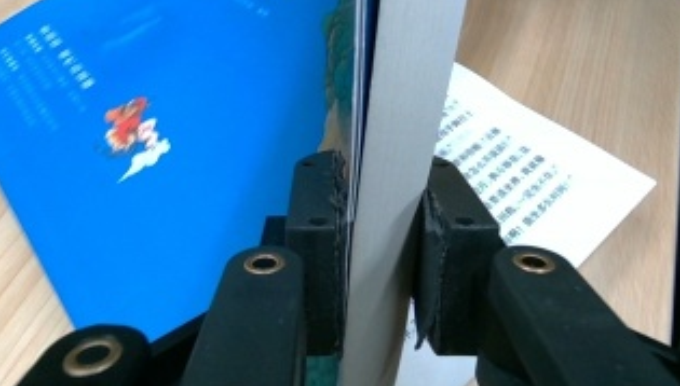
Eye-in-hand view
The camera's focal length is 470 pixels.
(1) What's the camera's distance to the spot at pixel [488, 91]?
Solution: Roughly 21.4 centimetres from the viewpoint.
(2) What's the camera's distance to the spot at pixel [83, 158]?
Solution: Roughly 16.6 centimetres from the viewpoint.
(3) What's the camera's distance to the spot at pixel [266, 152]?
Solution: Roughly 15.8 centimetres from the viewpoint.
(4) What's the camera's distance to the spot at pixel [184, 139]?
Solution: Roughly 16.5 centimetres from the viewpoint.
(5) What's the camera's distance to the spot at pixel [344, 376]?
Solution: Roughly 8.9 centimetres from the viewpoint.
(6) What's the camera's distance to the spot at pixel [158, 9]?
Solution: Roughly 20.1 centimetres from the viewpoint.
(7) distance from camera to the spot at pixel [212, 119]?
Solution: The spot at pixel [212, 119] sits about 16.7 centimetres away.
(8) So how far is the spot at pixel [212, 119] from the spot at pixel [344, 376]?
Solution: I get 11.0 centimetres.
